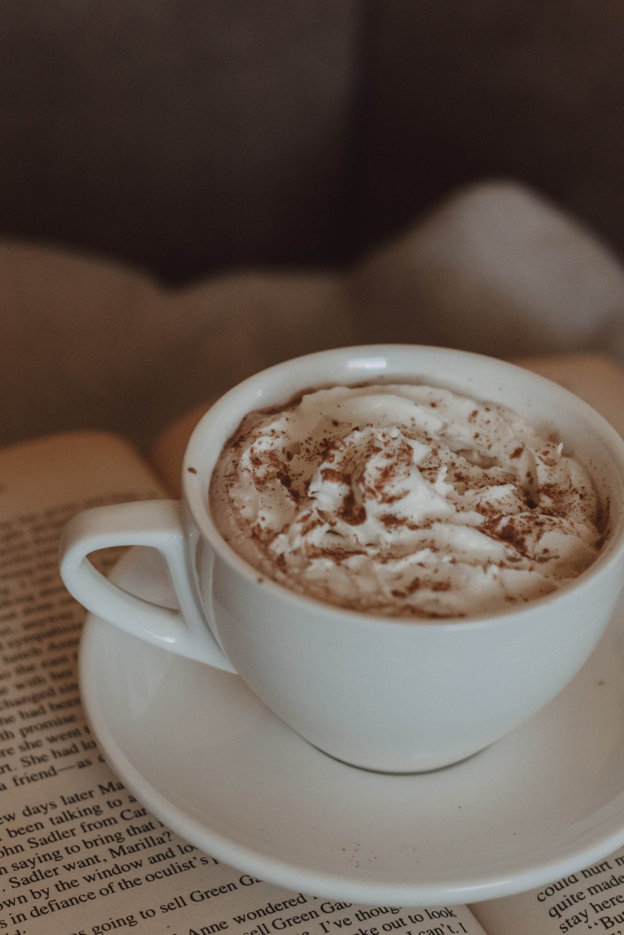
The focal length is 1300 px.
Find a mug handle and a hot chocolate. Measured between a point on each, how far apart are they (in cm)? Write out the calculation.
Mug handle: at (124, 603), depth ≈ 28.8 cm
Hot chocolate: at (403, 501), depth ≈ 27.5 cm
Gap across the image ≈ 6.5 cm
Depth gap = 28.8 - 27.5 = 1.3 cm
Straight-line distance = √(gap across the image² + depth gap²) = √(6.5² + 1.3²) = 6.6 cm
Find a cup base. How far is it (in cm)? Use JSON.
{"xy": [402, 772], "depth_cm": 29.0}
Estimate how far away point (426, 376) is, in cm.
32.2
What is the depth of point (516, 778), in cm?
28.6
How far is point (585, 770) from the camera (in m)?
0.285
